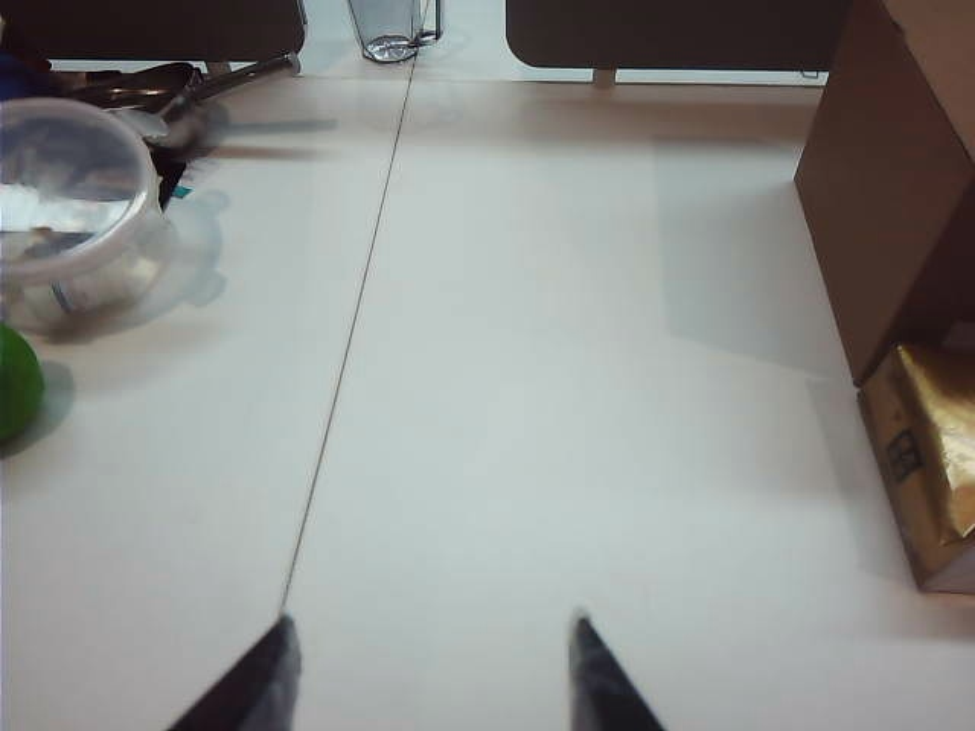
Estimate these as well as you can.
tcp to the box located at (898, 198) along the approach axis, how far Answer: 355mm
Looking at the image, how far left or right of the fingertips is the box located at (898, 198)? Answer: right 246mm
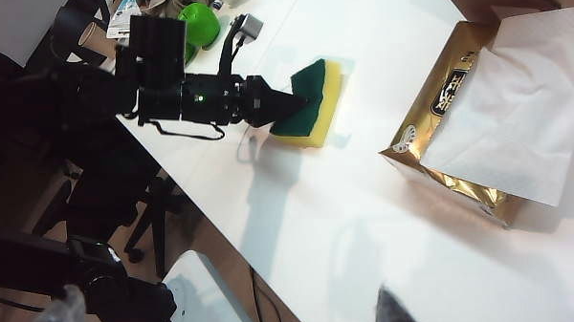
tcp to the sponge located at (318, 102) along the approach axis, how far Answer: 387mm
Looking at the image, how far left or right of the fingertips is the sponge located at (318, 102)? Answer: right 53mm
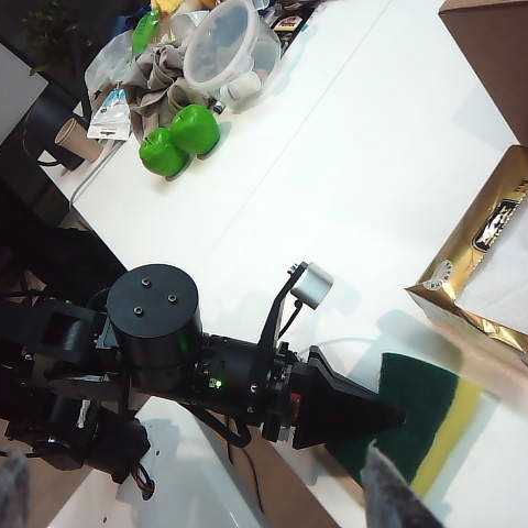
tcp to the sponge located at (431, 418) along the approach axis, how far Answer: 176mm
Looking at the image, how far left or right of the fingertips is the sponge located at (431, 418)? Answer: right 132mm
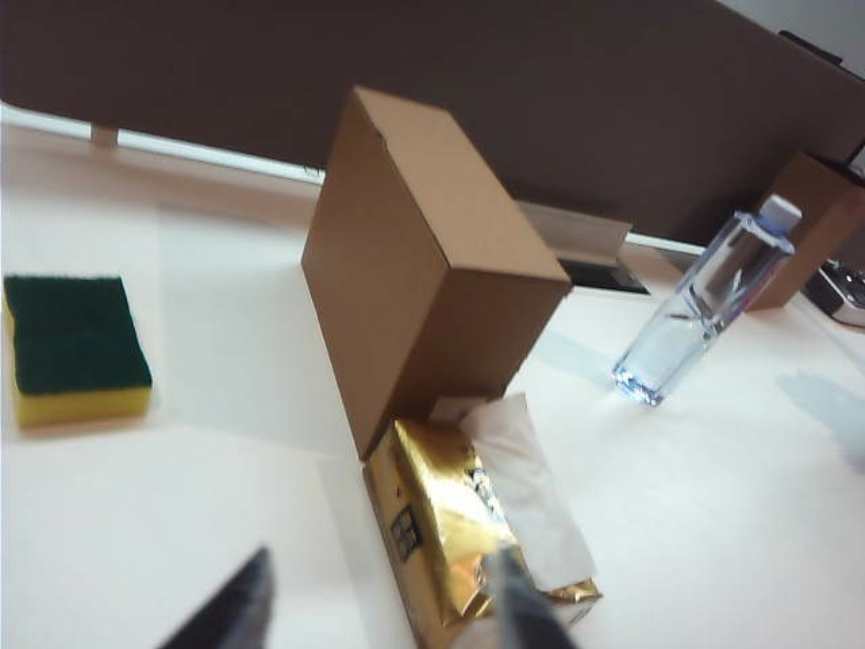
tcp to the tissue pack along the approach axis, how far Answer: 186mm
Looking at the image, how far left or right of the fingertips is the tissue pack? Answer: right 24mm
